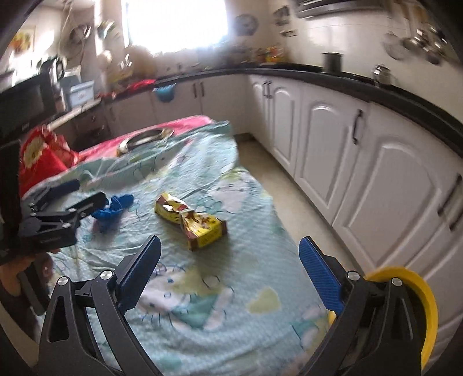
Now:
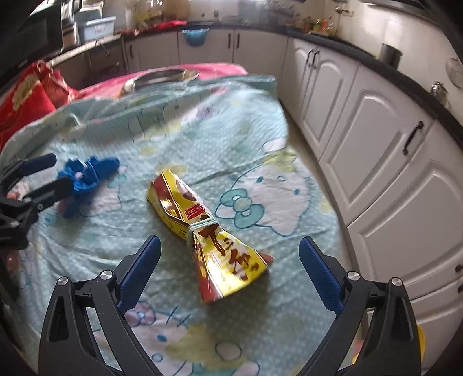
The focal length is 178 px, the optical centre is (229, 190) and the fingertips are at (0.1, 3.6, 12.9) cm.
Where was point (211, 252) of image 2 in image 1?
[192, 224]
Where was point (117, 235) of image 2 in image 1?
[139, 234]
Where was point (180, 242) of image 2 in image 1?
[177, 227]
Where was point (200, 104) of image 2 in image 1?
[178, 153]
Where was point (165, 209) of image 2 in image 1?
[166, 208]
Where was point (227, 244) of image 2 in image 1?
[199, 217]
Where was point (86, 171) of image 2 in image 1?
[112, 202]
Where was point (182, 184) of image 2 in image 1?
[174, 198]
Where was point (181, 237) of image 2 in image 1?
[176, 223]
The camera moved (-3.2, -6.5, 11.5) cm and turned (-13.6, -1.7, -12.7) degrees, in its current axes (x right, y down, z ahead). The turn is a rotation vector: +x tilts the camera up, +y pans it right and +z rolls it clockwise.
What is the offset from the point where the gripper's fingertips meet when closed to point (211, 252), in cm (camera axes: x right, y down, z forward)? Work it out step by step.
Match in image 1: (192, 224)
Lens distortion: small
With the camera's turn undone = (192, 224) rotated by (13.6, 1.7, 12.7) degrees = (196, 173)
Disparity in y = 173 − 252 = -79 px
Pixels from centre = 173 − 190 = -17 px
Depth = (focal length × move down − pixels from centre × move ahead) / disparity = (178 × (-6.5) − (-17) × 11.5) / (-79) = (-1157 − (-195.5)) / (-79) = -961.5 / (-79) = 12.2 cm
Right of the camera ≈ -1.3 cm
Down from the camera ≈ 4.4 cm
From the fingertips = (right, down, depth) − fingertips = (-1.3, 4.4, 12.2) − (0.1, 3.6, 12.9) = (-1.4, 0.8, -0.7) cm
Between the fingers? yes
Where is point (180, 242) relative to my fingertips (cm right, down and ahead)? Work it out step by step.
Match in image 1: (177, 227)
Lens distortion: small
With the camera's turn undone = (177, 227) rotated by (13.6, 1.7, 12.7) degrees = (181, 173)
Disparity in y = 173 − 242 = -69 px
Pixels from centre = 173 − 190 = -17 px
Depth = (focal length × move down − pixels from centre × move ahead) / disparity = (178 × (-6.5) − (-17) × 11.5) / (-69) = (-1157 − (-195.5)) / (-69) = -961.5 / (-69) = 13.9 cm
Right of the camera ≈ -4.1 cm
Down from the camera ≈ 4.3 cm
From the fingertips = (right, down, depth) − fingertips = (-4.1, 4.3, 13.9) − (0.1, 3.6, 12.9) = (-4.2, 0.7, 1.0) cm
Between the fingers? maybe
